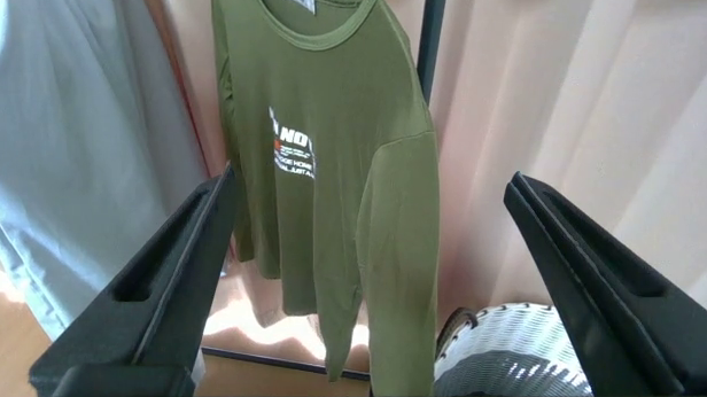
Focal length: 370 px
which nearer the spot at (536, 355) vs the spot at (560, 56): spot at (560, 56)
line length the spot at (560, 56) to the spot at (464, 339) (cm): 53.2
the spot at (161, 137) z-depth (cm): 62.1
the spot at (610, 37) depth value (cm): 53.8
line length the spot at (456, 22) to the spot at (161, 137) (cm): 50.1
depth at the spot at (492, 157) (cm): 69.1
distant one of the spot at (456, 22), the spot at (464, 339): spot at (464, 339)
